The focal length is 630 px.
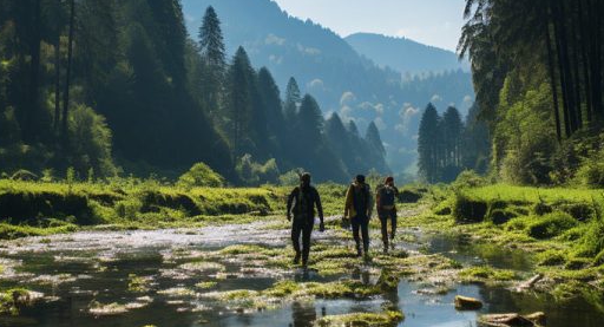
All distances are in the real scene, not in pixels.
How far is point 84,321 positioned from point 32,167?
124 feet

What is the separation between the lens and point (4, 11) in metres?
57.5

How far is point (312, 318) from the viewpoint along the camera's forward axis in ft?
34.1

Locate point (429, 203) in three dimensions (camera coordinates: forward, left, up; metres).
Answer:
(54.10, -10.80, -3.45)

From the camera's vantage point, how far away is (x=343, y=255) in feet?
62.3

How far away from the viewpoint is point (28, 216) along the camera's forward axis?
28129 mm

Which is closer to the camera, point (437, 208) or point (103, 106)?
point (437, 208)

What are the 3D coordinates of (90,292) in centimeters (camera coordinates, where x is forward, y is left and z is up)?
(1261, 435, -264)

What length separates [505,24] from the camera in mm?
41050

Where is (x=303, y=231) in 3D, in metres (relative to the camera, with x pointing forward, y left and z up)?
(16.61, -0.03, -1.82)

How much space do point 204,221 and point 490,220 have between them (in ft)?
52.6

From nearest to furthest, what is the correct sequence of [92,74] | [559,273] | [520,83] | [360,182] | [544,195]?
[559,273] → [360,182] → [544,195] → [520,83] → [92,74]

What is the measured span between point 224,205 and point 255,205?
3.46 meters

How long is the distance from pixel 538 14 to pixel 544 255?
27.1 meters

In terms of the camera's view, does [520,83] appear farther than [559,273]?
Yes

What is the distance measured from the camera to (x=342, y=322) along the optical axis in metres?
9.94

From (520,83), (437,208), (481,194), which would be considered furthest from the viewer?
(520,83)

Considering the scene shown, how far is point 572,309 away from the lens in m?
10.3

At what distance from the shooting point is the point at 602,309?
10.2 metres

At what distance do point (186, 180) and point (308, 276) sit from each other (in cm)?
3774

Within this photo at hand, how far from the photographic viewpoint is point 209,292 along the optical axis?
13.0 meters

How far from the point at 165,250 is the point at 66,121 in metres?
31.7

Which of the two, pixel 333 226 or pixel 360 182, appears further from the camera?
pixel 333 226
